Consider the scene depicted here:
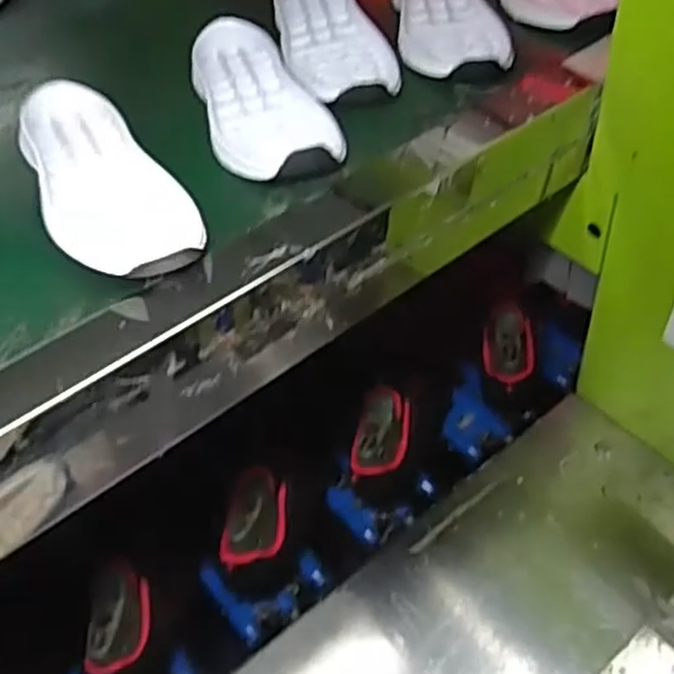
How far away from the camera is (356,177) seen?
0.495 meters

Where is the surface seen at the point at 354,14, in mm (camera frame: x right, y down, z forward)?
(15, -267, 626)

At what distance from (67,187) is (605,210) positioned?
404mm

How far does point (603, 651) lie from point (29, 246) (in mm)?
529

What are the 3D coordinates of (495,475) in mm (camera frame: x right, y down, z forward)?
(151, 133, 712)

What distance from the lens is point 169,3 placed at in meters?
0.874

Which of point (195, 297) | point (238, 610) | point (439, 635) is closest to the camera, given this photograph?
point (195, 297)

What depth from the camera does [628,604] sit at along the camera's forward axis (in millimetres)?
616

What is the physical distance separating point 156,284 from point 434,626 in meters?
0.375

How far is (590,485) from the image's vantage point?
690mm

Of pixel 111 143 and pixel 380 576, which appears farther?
pixel 380 576

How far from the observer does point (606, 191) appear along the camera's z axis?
0.585m

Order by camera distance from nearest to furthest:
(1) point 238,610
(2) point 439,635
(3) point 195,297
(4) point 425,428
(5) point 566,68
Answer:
(3) point 195,297
(5) point 566,68
(2) point 439,635
(1) point 238,610
(4) point 425,428

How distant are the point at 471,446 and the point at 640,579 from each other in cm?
21.1

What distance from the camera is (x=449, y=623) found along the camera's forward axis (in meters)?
0.625

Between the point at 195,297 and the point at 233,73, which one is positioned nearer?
the point at 195,297

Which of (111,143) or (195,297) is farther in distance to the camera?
(111,143)

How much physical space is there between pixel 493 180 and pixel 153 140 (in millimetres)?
506

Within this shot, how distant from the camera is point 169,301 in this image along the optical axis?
17.57 inches

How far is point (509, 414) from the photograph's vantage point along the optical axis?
795mm

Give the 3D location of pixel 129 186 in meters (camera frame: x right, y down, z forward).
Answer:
(-0.130, -0.095, 0.483)

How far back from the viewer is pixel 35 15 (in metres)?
0.764

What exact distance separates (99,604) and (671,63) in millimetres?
588
